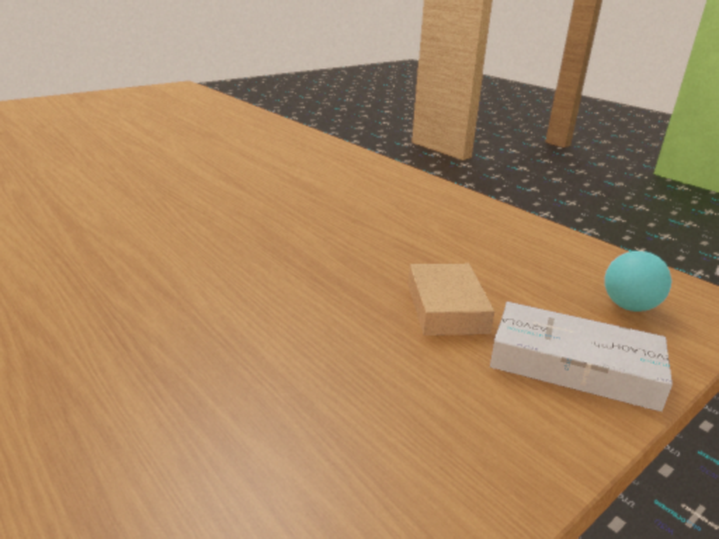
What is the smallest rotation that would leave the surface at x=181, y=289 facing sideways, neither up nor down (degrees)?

90

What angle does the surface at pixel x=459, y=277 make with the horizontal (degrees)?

0

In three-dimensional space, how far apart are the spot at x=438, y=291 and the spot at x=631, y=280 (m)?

0.174

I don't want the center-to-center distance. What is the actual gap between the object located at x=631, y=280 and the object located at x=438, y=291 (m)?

0.122

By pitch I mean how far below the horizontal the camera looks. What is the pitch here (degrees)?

29

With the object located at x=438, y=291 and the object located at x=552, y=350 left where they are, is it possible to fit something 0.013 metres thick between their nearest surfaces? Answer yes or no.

no

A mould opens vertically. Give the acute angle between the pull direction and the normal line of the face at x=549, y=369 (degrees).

90

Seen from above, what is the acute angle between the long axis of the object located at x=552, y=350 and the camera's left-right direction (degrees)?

22

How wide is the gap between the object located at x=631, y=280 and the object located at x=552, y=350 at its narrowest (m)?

0.058

